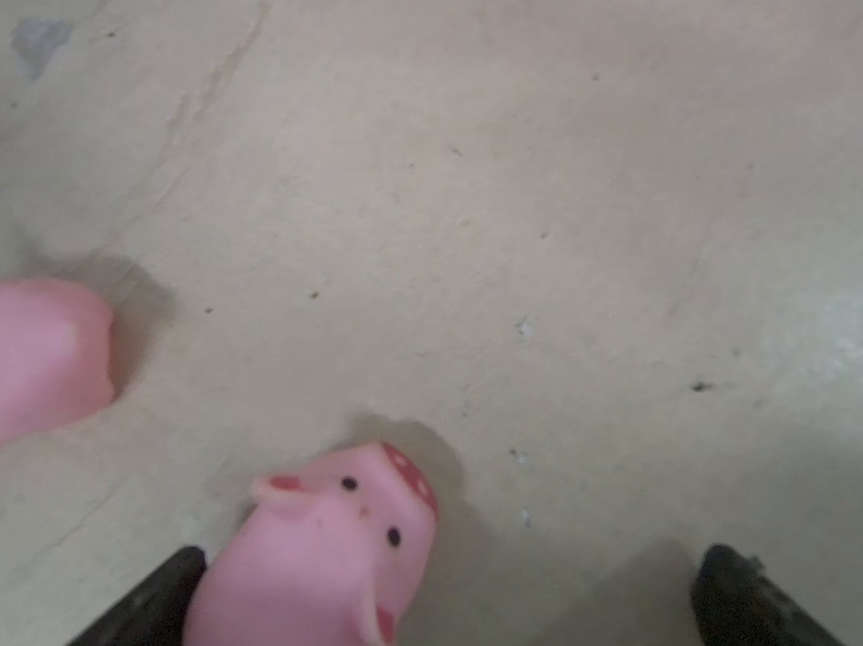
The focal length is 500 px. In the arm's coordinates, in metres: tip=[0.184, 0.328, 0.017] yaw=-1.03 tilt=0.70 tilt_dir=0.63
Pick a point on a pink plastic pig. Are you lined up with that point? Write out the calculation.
Pink plastic pig: pixel (308, 589)
Spot straight below the gripper: (452, 572)
Offset right in the image ≈ -0.021 m
Offset up in the image ≈ 0.003 m
Image right, in the arm's axes = (cos(yaw), sin(yaw)) = (cos(-1.03), sin(-1.03)) = (0.515, -0.857)
Image up, in the arm's axes = (-sin(yaw), cos(yaw)) = (0.857, 0.515)
Move = offset right × image right + offset up × image up = -0.021 × (0.515, -0.857) + 0.003 × (0.857, 0.515) = (-0.008, 0.020) m
Goal = tip + move = (0.184, 0.328) + (-0.008, 0.020) = (0.176, 0.348) m
Distance to move = √((-0.008)² + 0.020²) = 0.022 m
Lined up (within 0.02 m)? 0.022 ≥ 0.02, so no
